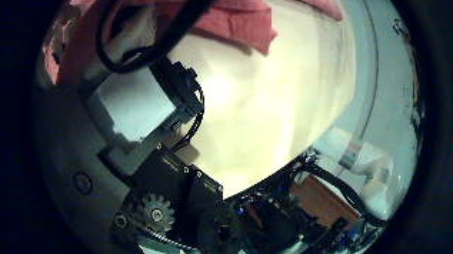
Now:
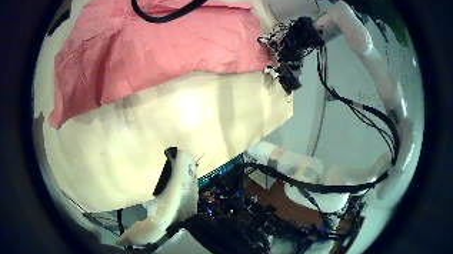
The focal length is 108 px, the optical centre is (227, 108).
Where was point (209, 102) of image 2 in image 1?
[298, 32]
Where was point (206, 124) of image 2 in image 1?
[292, 80]
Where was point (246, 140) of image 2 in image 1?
[323, 124]
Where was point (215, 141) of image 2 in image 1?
[295, 122]
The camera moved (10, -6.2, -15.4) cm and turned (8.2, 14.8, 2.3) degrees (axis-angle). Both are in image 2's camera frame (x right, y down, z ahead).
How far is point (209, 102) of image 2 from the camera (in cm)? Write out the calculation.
In image 1: (298, 32)
Lens distortion: too large to triangulate
Estimated depth ≈ 28.0 cm
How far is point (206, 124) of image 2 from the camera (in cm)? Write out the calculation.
In image 1: (292, 80)
Lens distortion: too large to triangulate
Estimated depth ≈ 28.7 cm
